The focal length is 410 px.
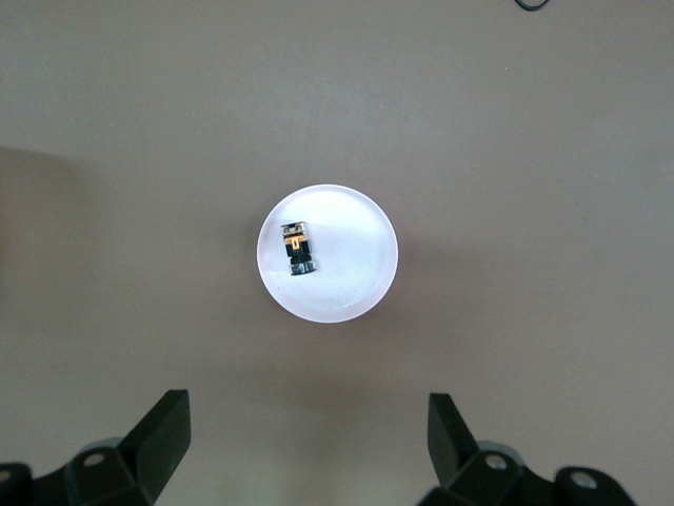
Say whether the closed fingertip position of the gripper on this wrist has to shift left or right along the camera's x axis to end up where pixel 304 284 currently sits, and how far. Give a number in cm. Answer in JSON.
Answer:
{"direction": "left", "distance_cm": 3.6}

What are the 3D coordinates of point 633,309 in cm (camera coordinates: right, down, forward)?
(40.3, 7.5, 55.4)

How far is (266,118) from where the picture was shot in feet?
1.704

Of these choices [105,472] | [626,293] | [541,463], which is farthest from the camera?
[541,463]

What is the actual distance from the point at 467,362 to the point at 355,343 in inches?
6.31

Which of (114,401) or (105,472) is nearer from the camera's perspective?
(105,472)

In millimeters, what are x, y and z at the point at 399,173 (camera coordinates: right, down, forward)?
(78, -105, 528)

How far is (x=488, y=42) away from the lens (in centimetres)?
49.4

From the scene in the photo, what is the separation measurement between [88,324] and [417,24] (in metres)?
0.599

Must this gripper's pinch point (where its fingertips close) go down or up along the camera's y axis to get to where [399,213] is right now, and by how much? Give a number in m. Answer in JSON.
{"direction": "up", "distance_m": 0.114}

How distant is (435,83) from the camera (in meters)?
0.505

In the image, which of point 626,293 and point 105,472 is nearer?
point 105,472

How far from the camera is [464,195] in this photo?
53.1cm

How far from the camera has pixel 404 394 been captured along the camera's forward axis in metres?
0.587

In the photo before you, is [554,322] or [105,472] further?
[554,322]

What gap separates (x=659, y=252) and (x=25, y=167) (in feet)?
2.801

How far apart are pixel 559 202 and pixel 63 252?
0.675 metres

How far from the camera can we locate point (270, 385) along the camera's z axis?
591mm

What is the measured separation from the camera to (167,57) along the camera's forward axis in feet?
1.665

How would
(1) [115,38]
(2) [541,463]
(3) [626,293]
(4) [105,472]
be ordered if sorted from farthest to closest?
(2) [541,463], (3) [626,293], (1) [115,38], (4) [105,472]

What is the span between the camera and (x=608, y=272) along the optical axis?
545 mm

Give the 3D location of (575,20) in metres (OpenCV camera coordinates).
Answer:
(0.284, -0.282, 0.486)

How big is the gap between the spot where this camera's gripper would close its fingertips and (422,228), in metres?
0.407

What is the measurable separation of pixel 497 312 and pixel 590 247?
14.9cm

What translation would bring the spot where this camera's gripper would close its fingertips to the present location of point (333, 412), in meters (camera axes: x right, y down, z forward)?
(0.002, 0.172, 0.433)

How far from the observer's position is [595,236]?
536 mm

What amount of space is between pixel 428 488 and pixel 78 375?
21.68 inches
